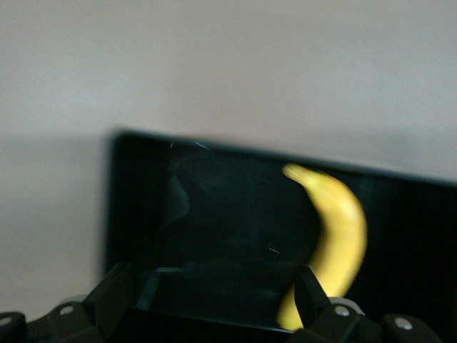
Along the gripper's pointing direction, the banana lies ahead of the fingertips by 119 mm.
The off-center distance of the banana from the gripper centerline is 121 mm to the right.
